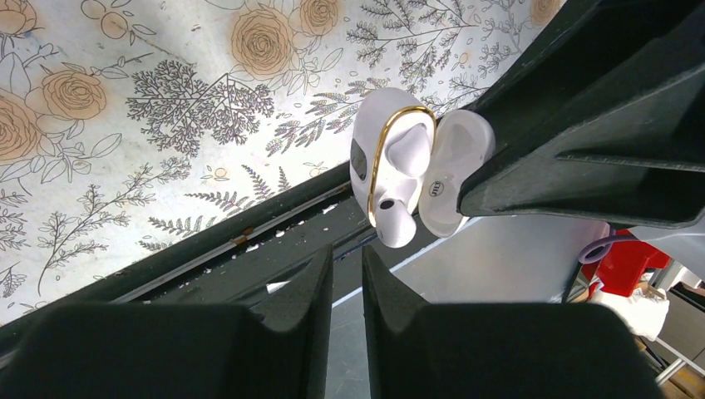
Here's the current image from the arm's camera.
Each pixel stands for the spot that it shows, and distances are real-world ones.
> What's the spatial distance between pixel [371, 66] and pixel [652, 165]? Reply in plain English.
197 mm
> What's the spatial distance between pixel [555, 165] and pixel [359, 96]? Reply in plain English.
184 mm
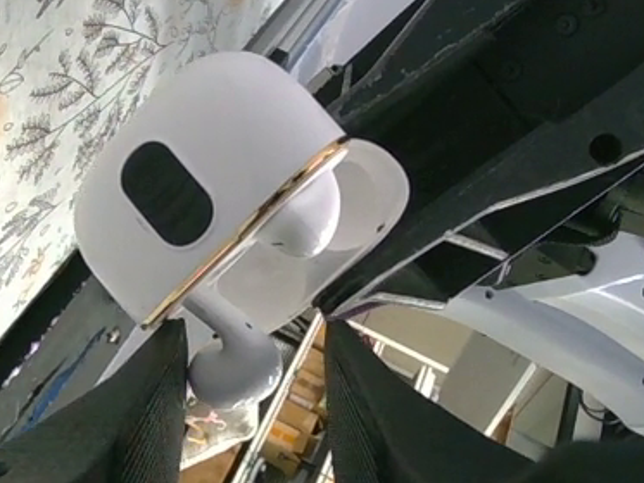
> What's the spatial distance between pixel [189, 370] and pixel [126, 266]? Reply in plain English.
22 mm
> What's the spatial distance between pixel [503, 282] and pixel [119, 223]? Reply in plain English.
267 mm
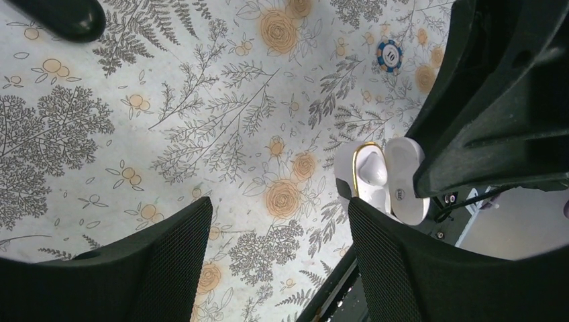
> What's the spatial distance between pixel [227, 245] and pixel [276, 41]? Reply in plain English.
210 mm
> What's the spatial distance between pixel [400, 219] and pixel [428, 17]? Reply in plain English.
341 mm
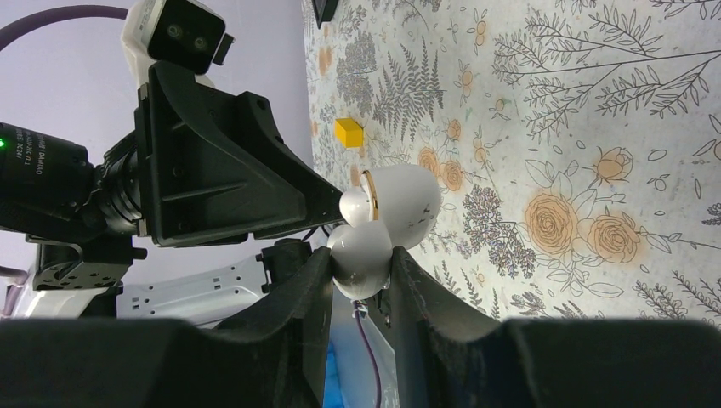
> What's the spatial distance between pixel [515, 60] and pixel [623, 32]? Reply in plain English.
70 mm
> What's the spatial distance between pixel [281, 157] and pixel [356, 28]? Reply in plain English.
319 mm
